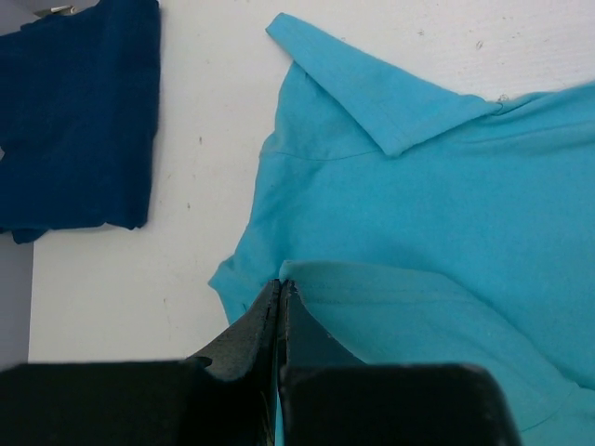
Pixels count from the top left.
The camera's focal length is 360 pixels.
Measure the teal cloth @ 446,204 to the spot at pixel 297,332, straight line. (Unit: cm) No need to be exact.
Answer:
20 centimetres
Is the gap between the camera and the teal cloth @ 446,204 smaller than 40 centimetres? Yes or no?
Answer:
yes
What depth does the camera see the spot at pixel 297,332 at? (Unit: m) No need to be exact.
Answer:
0.09 metres
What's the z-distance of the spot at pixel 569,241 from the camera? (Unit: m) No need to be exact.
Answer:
0.23 metres
